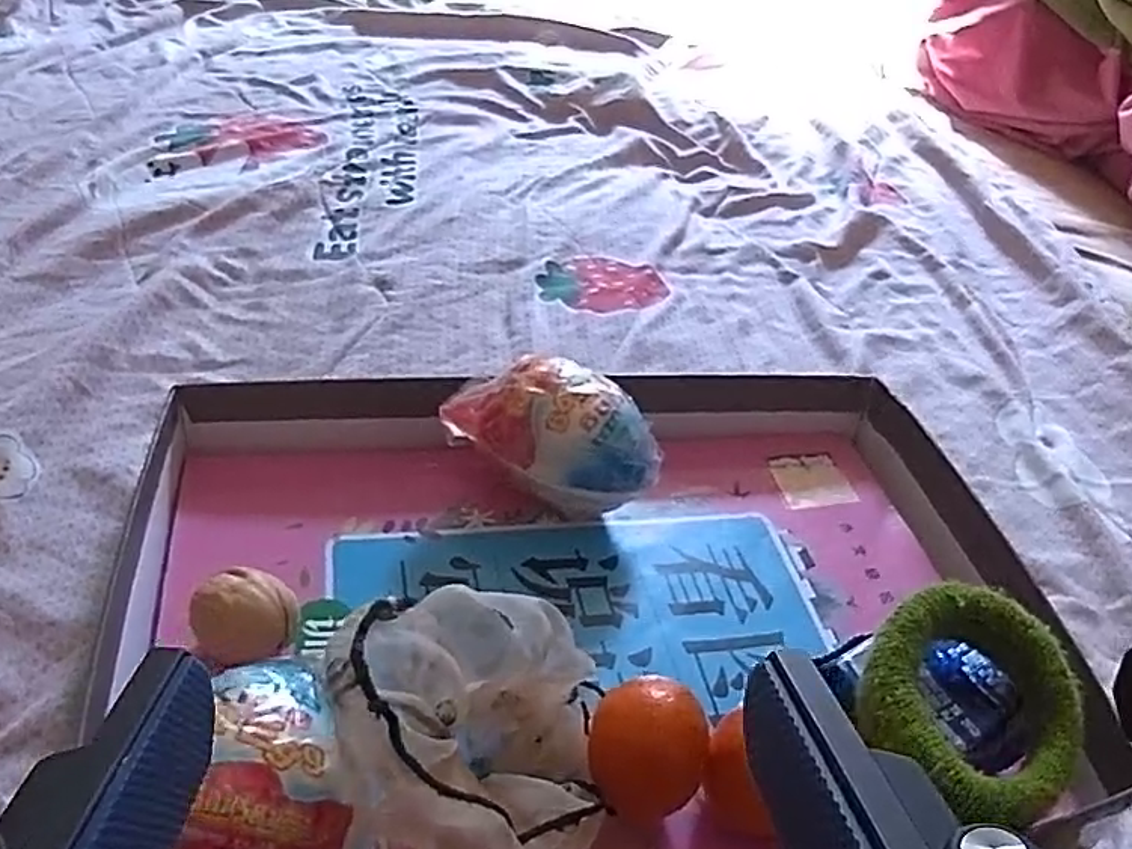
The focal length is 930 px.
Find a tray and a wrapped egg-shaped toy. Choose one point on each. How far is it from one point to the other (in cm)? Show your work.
Tray: pixel (140, 531), depth ~ 29.6 cm
Wrapped egg-shaped toy: pixel (555, 433), depth ~ 32.3 cm
Offset across the image ~ 14.4 cm
Depth offset = 32.3 - 29.6 = 2.7 cm
Distance = sqrt(offset across the image**2 + depth offset**2) = sqrt(14.4**2 + 2.7**2) = 14.7 cm
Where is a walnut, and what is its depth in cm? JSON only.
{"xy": [244, 609], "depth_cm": 26.8}
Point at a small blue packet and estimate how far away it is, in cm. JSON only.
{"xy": [962, 689], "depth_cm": 25.0}
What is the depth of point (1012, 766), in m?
0.24
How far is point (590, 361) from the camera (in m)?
0.44
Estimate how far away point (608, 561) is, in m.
0.33
